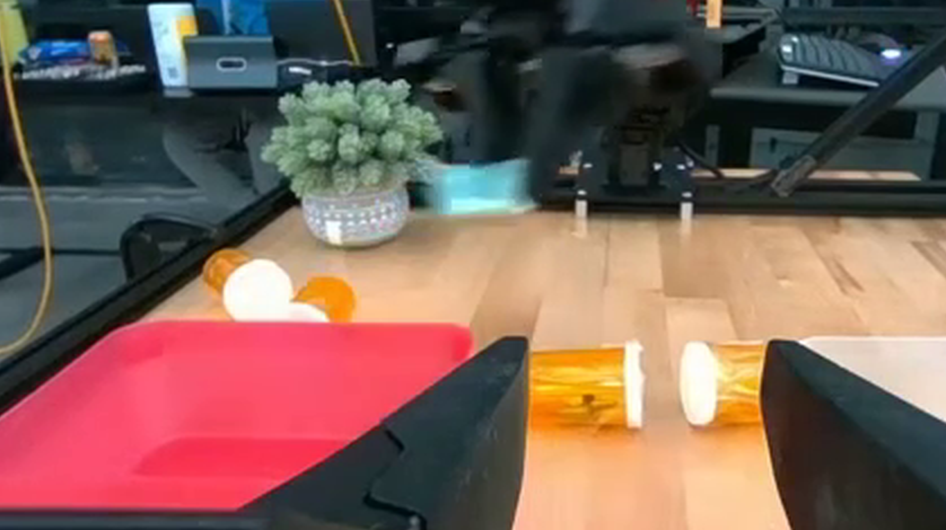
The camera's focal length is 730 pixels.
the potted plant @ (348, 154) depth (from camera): 23.8 inches
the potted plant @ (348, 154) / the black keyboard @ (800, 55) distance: 33.2 inches
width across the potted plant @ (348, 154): 4.4 inches
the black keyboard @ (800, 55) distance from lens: 47.2 inches
